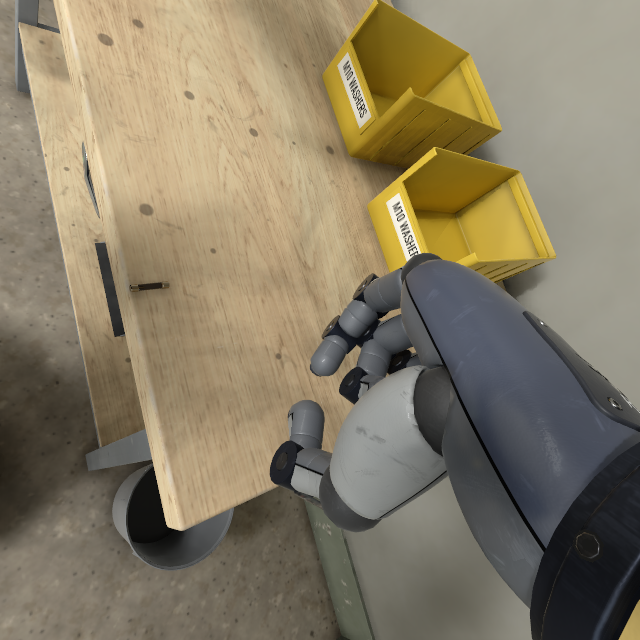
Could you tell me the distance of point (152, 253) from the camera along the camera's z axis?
0.353 metres

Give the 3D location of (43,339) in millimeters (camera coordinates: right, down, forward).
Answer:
(-736, 52, 1052)

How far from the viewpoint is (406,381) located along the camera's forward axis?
10.0cm

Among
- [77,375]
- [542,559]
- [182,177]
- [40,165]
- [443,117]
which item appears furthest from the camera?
[40,165]

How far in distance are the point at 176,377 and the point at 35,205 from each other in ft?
3.739

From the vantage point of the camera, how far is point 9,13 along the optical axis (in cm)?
127.9

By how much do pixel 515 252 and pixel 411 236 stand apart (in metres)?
0.234

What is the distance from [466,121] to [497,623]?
3.259 feet

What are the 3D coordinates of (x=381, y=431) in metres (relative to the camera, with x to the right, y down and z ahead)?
(0.015, 0.028, 0.099)

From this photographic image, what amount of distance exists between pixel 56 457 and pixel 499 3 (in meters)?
1.362

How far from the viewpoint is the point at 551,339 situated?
0.095 m

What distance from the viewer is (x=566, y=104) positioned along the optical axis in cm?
64.1

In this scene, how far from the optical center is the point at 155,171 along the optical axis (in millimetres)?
381

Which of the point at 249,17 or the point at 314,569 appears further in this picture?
the point at 314,569

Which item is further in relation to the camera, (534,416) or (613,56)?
(613,56)

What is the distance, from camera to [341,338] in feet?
0.613

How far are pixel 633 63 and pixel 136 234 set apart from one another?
719 millimetres

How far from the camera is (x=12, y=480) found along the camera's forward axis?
3.042ft

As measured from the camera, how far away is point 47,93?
40.00 inches

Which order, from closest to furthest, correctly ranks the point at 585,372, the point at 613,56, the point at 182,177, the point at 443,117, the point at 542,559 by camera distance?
the point at 542,559 → the point at 585,372 → the point at 182,177 → the point at 443,117 → the point at 613,56

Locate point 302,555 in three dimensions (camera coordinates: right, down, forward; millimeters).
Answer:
(-57, 762, 1280)

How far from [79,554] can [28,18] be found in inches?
53.89
